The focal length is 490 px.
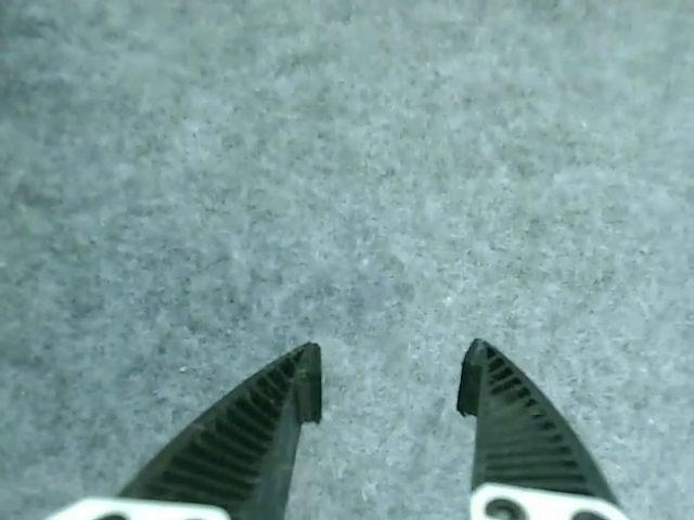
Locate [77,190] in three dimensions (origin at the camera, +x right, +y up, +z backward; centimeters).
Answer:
(-8.4, 2.1, -14.6)

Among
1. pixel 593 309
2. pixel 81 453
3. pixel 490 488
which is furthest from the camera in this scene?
pixel 593 309

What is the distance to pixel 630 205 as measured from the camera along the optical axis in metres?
0.175

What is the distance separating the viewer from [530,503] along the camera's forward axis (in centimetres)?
7.5

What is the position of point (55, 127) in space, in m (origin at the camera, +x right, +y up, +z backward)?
(-0.091, 0.040, -0.147)

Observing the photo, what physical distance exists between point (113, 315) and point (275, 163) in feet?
0.218

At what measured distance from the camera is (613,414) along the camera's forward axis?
6.41 inches

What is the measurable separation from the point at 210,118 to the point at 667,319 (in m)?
0.168

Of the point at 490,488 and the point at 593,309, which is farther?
the point at 593,309

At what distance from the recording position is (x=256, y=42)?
160 millimetres

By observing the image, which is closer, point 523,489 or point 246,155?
point 523,489

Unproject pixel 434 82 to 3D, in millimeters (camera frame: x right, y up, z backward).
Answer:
(26, 61, -168)

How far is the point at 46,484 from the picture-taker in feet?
0.440

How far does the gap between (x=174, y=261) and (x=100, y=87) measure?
59mm

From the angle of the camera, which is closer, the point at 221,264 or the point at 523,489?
the point at 523,489

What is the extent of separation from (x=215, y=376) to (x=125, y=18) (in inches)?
4.55

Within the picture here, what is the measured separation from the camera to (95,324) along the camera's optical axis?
0.142 m

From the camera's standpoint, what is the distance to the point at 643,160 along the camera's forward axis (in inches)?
7.01

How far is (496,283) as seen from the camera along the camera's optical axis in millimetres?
162

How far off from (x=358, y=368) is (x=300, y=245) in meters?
0.043

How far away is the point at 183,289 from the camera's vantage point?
0.481 feet

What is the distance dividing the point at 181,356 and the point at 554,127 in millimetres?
146

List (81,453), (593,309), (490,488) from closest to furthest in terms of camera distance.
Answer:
(490,488), (81,453), (593,309)
